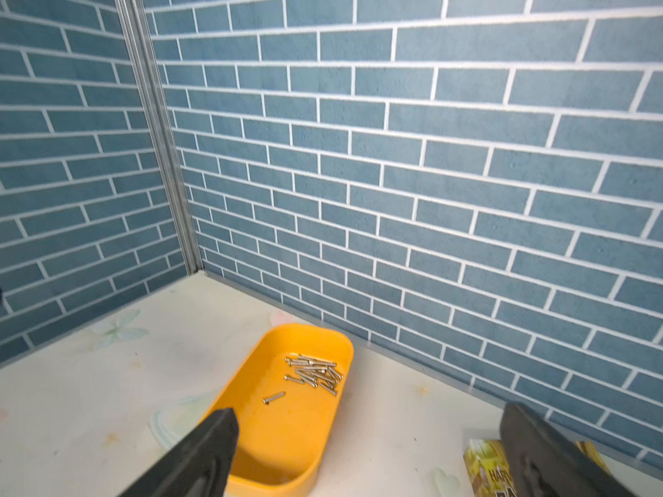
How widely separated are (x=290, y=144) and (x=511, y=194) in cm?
39.1

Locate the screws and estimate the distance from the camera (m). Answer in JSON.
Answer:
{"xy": [315, 374], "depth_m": 0.512}

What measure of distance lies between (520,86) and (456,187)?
0.135 m

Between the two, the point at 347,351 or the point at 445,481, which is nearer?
the point at 445,481

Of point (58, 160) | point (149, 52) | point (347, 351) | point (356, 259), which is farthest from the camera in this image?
point (149, 52)

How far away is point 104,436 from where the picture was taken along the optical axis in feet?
1.439

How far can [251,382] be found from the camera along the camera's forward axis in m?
0.480

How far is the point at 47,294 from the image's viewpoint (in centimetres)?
63.7

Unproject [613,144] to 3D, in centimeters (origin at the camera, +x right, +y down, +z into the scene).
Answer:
(32.0, -11.0, 28.6)

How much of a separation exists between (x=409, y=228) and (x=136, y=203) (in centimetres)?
65.6

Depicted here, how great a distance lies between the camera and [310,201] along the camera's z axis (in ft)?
1.883

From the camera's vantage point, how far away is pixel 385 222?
0.498 metres

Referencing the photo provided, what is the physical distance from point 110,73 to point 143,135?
0.115m

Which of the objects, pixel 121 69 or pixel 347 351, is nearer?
pixel 347 351

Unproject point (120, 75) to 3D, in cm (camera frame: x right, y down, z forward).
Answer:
(-43.6, -33.6, 64.9)

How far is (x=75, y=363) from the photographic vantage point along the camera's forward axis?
559 mm

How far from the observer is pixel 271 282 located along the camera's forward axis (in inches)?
28.99

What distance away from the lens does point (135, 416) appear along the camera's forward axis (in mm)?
464
